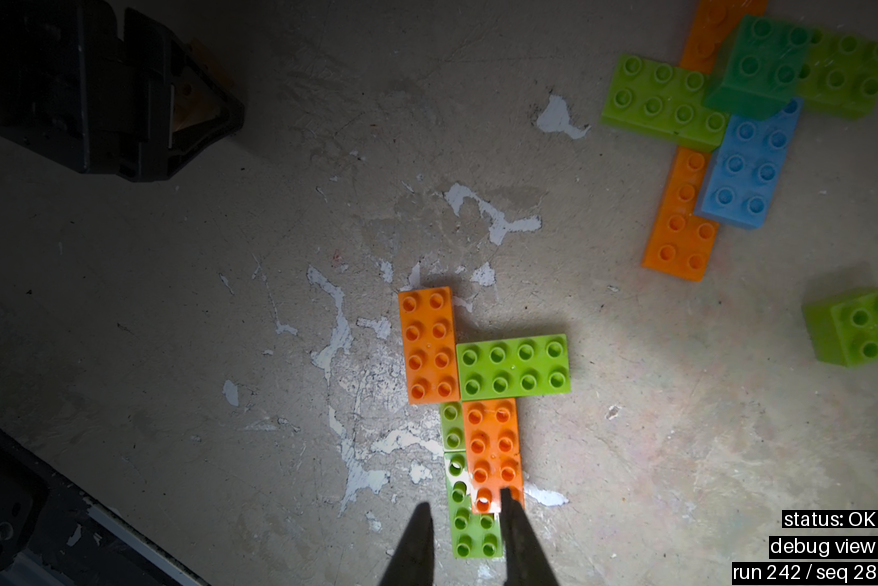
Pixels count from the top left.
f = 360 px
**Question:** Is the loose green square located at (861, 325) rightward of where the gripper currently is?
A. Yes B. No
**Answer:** A.

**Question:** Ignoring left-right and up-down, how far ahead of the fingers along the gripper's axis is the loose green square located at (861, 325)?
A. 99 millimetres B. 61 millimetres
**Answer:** A.

